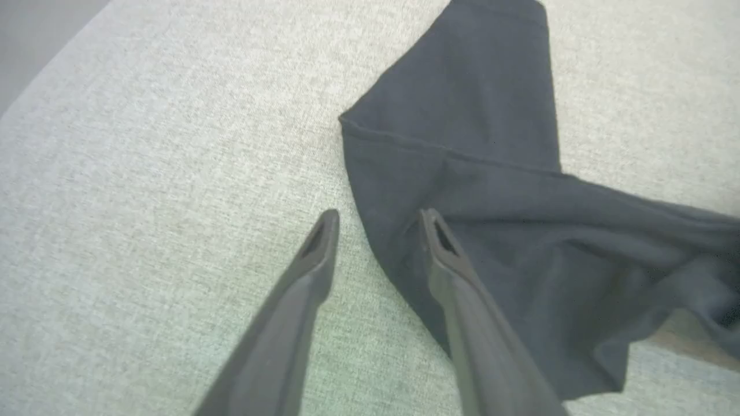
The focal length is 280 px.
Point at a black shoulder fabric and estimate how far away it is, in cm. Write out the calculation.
Location: (594, 257)
Opposite edges: (391, 67), (641, 338)
Size in the image = √((641 − 391)² + (338 − 67)²) = 369 px
Real size ≈ 17.1 cm
Distance from the camera = focal length × real size ÷ size in the image = 280 × 17.1 ÷ 369 = 13.0 cm
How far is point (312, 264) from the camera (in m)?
0.08
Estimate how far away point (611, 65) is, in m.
0.16
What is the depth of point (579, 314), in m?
0.12
